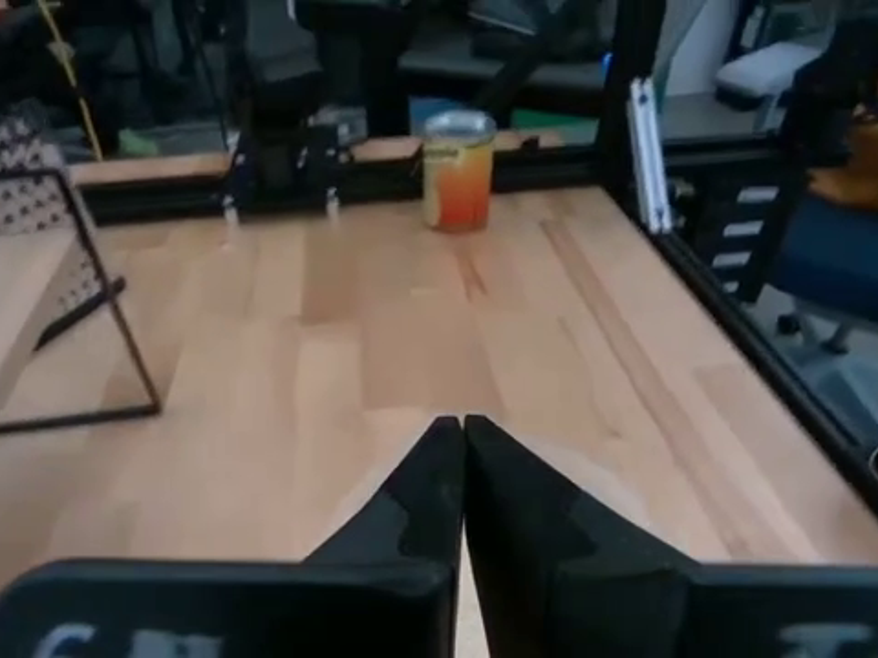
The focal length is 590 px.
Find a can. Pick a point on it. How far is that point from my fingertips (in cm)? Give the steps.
Where the fingertips would meet: at (457, 439), depth ≈ 11.0 cm
Can: at (460, 128), depth ≈ 53.5 cm
Forward = object depth - fingertip depth = 53.5 - 11.0 = 42.5 cm
Right of the fingertips ≈ 4.2 cm
Down from the fingertips ≈ -20.6 cm
Total distance = √(forward² + right² + down²) = √(42.5² + 4.2² + (-20.6)²) = 47.4 cm
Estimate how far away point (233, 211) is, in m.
0.61
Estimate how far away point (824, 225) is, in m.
1.12
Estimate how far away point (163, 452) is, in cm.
38.3
